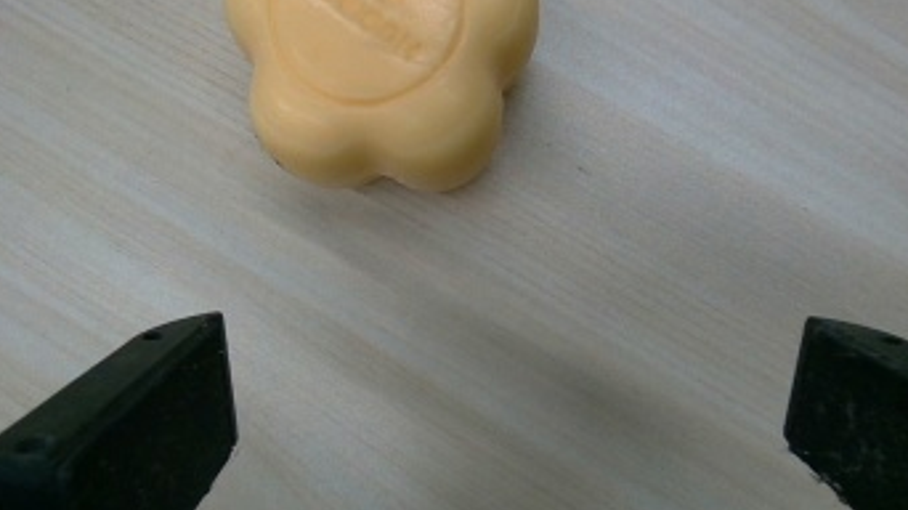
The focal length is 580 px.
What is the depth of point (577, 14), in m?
0.141
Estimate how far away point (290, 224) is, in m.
0.144
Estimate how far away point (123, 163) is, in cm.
14.8
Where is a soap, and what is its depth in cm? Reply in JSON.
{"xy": [380, 70], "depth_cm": 10.7}
